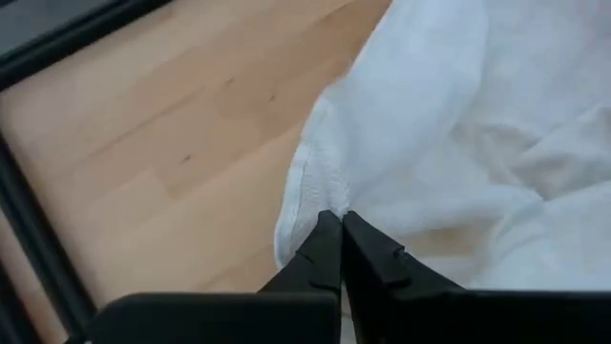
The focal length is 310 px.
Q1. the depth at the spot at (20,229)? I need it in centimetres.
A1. 28.8 cm

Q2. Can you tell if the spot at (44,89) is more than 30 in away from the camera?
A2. no

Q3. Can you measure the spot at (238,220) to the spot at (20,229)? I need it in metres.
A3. 0.201 m

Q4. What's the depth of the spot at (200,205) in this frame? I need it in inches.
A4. 12.5 in

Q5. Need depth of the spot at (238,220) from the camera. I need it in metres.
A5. 0.318 m

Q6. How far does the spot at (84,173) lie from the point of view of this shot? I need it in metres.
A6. 0.316 m

